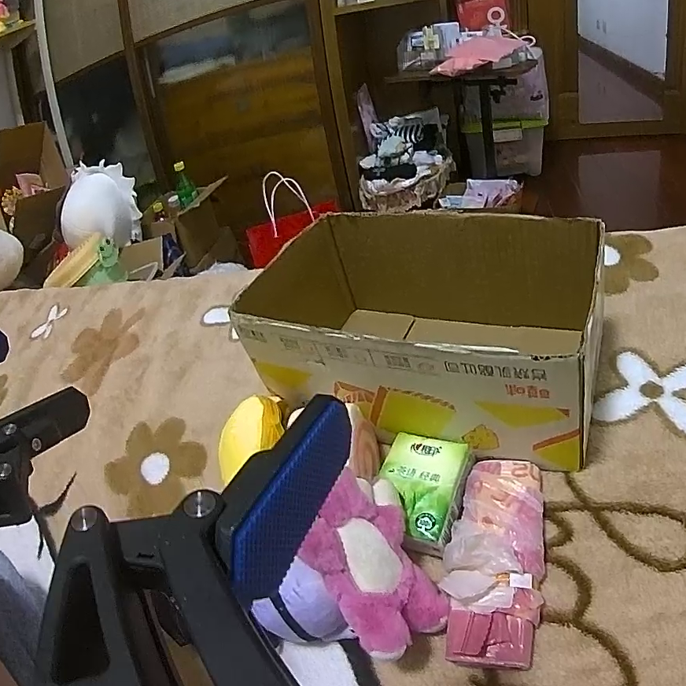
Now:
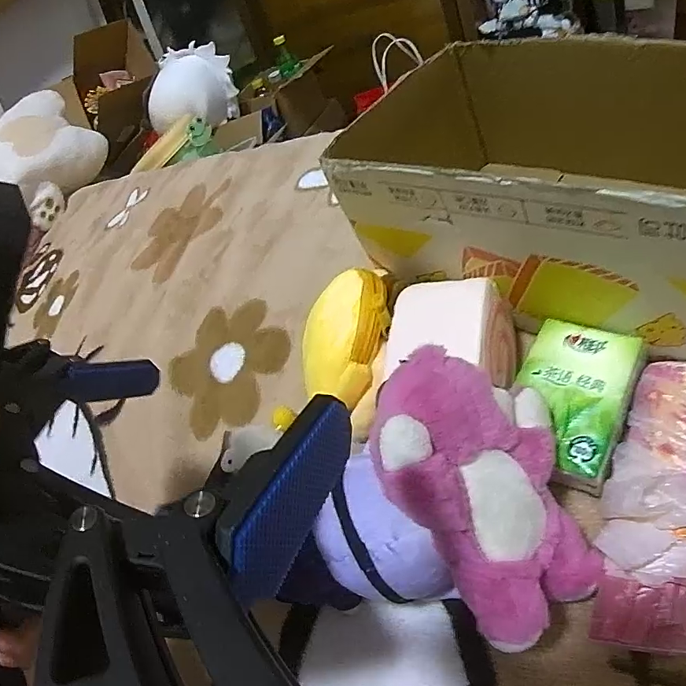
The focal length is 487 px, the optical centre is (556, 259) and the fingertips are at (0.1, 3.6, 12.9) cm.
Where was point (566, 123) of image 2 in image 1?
[414, 279]
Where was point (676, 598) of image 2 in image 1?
[503, 623]
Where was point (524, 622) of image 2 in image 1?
[391, 636]
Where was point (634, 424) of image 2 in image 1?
[466, 505]
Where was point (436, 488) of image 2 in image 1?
[321, 540]
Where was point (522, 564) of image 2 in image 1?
[385, 595]
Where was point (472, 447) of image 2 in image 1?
[344, 515]
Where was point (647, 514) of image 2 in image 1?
[472, 563]
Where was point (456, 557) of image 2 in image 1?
[339, 591]
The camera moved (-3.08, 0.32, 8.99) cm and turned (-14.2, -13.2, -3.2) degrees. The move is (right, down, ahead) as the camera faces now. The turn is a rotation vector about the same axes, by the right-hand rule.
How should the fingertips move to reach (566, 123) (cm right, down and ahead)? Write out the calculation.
Same point in image 1: (414, 279)
Lens distortion: too large to triangulate
Depth by eye ≈ 32.3 cm
Right of the camera ≈ 0.7 cm
Down from the camera ≈ -9.3 cm
Offset = (right, down, depth) - fingertips = (0.7, -9.3, 32.3) - (0.1, 3.6, 12.9) = (0.6, -12.9, 19.4) cm
Between the fingers? no
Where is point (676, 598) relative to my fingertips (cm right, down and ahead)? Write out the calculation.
Same point in image 1: (503, 623)
Lens distortion: too large to triangulate
Depth by eye ≈ 14.6 cm
Right of the camera ≈ 4.5 cm
Down from the camera ≈ 12.8 cm
Offset = (right, down, depth) - fingertips = (4.5, 12.8, 14.6) - (0.1, 3.6, 12.9) = (4.4, 9.2, 1.7) cm
Between the fingers? no
